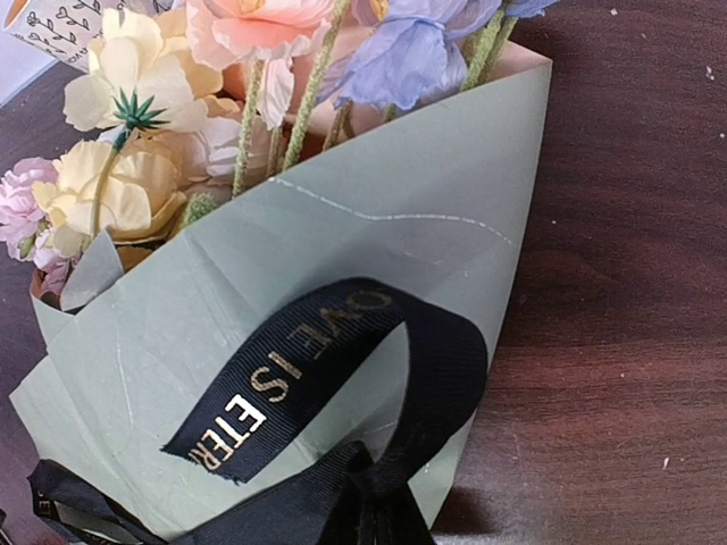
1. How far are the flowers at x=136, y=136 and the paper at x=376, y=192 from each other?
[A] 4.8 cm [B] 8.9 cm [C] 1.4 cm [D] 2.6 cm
B
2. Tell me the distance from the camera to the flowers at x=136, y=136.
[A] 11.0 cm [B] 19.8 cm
A
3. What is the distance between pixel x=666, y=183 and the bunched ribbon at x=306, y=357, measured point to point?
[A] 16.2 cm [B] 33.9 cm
A
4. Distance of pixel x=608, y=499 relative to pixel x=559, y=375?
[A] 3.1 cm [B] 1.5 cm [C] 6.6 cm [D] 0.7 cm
C
